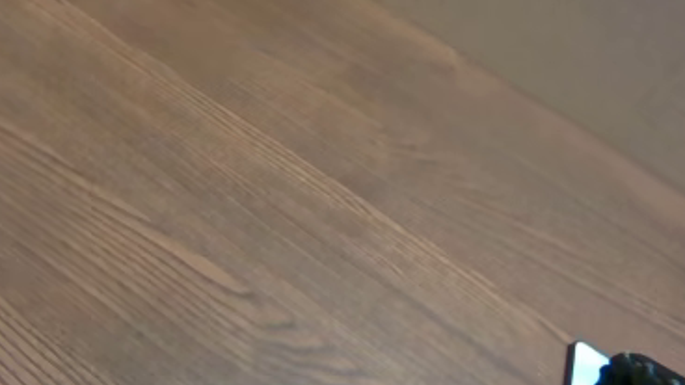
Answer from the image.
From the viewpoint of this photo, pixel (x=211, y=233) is 48 centimeters away.
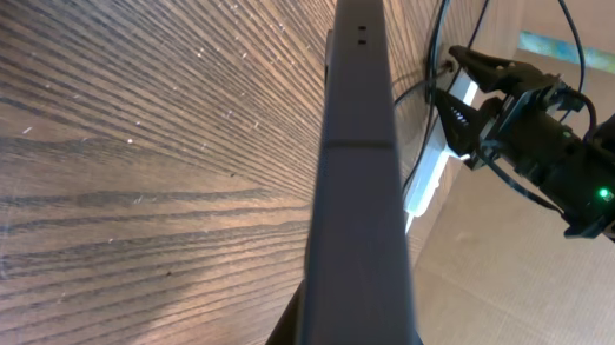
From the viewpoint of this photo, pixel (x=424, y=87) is 40 centimeters away.
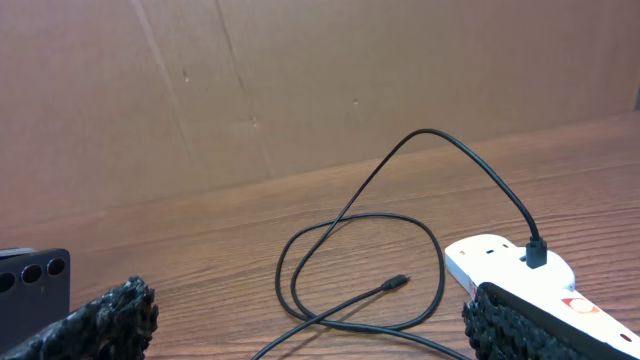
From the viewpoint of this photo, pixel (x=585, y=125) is 55 centimeters away.
